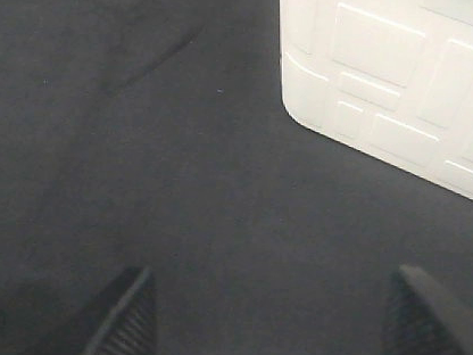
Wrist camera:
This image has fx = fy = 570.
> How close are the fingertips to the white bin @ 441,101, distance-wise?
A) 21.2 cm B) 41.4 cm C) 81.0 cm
A
